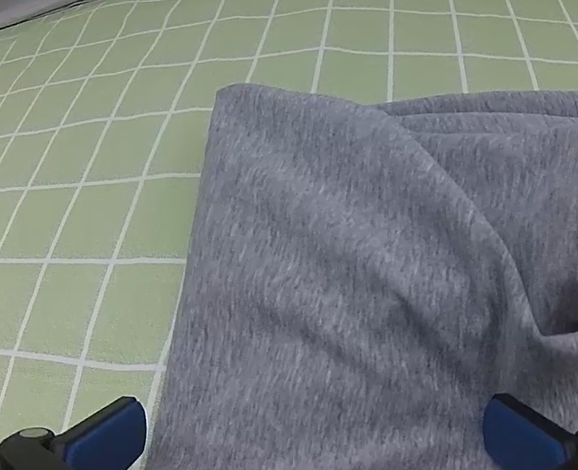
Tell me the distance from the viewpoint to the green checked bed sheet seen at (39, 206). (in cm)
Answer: 24.5 cm
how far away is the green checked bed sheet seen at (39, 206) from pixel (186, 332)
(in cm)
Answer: 12.9 cm
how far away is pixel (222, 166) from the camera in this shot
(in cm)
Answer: 19.2 cm
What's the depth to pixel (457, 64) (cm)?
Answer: 25.4 cm
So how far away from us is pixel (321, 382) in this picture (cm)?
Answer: 14.8 cm
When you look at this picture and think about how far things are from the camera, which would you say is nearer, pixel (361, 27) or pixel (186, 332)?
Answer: pixel (186, 332)
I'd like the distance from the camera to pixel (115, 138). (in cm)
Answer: 26.4 cm
